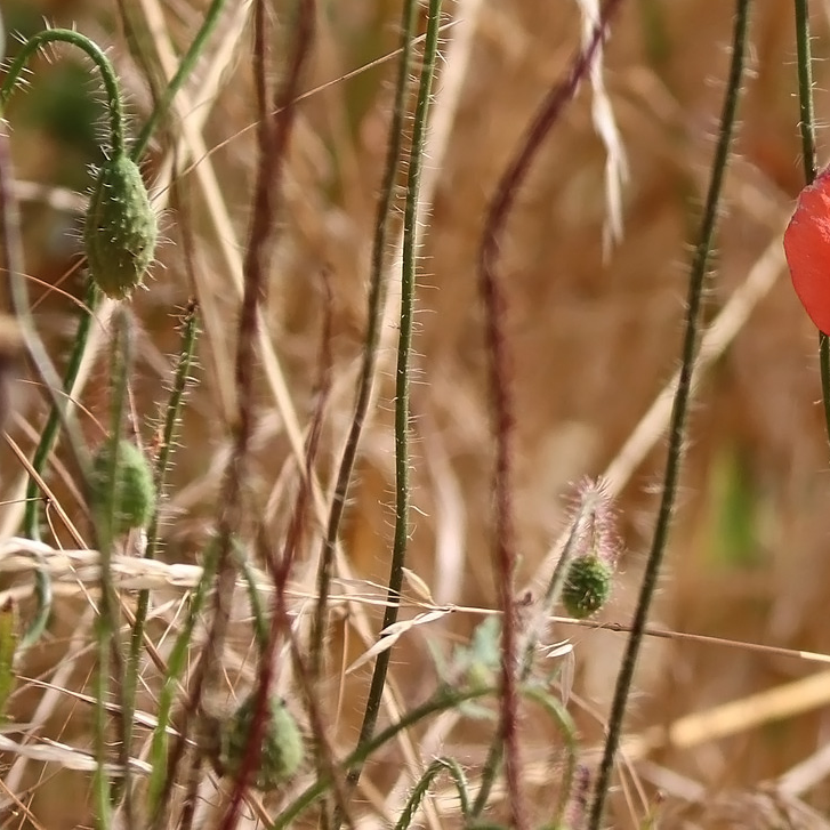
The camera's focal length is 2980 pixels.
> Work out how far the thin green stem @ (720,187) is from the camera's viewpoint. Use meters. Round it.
About 0.39 metres
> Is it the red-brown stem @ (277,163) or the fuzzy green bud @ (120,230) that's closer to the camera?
The red-brown stem
